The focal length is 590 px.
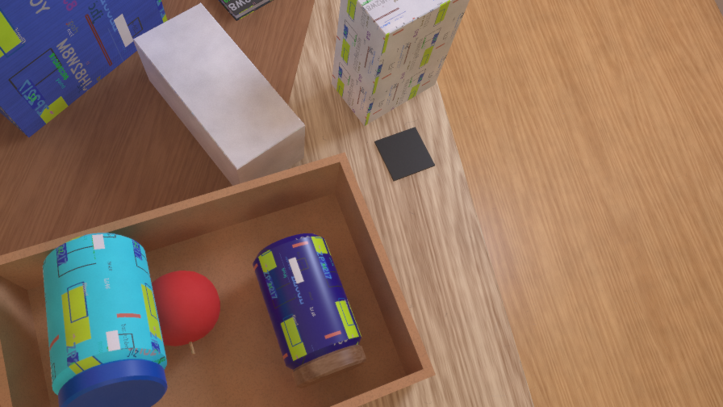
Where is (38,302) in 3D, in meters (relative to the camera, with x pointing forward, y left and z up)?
(0.507, 0.280, -0.086)

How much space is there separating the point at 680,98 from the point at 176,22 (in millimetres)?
1485

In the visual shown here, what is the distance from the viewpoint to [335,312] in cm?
46.8

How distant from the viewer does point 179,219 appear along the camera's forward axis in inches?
19.38

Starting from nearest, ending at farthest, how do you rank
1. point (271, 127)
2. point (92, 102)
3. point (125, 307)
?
point (125, 307)
point (271, 127)
point (92, 102)

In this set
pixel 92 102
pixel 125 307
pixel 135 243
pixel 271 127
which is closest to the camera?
pixel 125 307

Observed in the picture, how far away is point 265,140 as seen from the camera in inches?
20.23

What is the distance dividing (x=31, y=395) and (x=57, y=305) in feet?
0.33

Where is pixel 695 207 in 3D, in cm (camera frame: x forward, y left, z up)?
(148.0, -84.3, -0.9)

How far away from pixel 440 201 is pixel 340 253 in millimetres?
117

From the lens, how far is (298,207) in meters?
0.56

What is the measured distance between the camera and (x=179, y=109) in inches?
21.88

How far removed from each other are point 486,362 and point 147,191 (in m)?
0.35

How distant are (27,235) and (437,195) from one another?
38.5 centimetres

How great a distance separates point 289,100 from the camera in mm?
610

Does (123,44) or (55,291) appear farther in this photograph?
(123,44)

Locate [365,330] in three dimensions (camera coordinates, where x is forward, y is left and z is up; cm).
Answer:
(52.9, -0.3, -11.5)

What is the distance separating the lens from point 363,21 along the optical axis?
0.49 m

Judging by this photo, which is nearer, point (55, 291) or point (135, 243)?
point (55, 291)

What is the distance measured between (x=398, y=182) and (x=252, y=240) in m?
0.15

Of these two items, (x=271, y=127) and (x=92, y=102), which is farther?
(x=92, y=102)

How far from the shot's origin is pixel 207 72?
0.53 meters

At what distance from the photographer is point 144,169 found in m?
0.56
